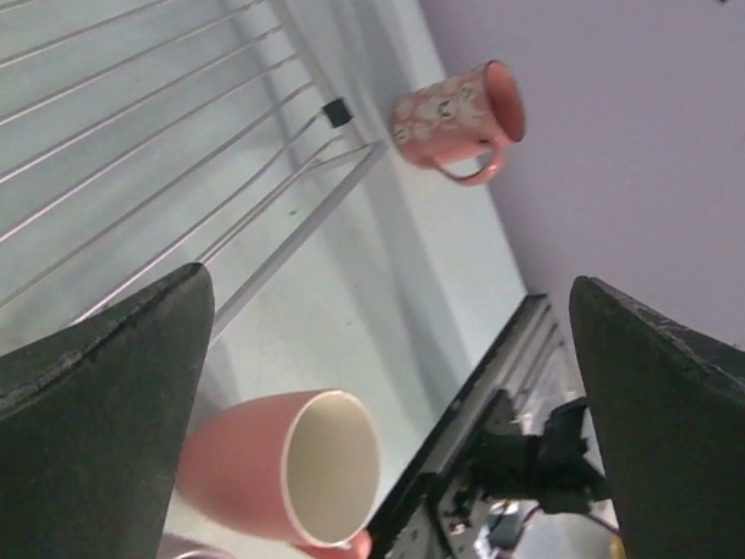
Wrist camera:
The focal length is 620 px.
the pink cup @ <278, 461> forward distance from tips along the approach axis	21 millimetres.
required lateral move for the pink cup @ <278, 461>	Left.
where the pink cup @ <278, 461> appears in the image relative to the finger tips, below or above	Below.
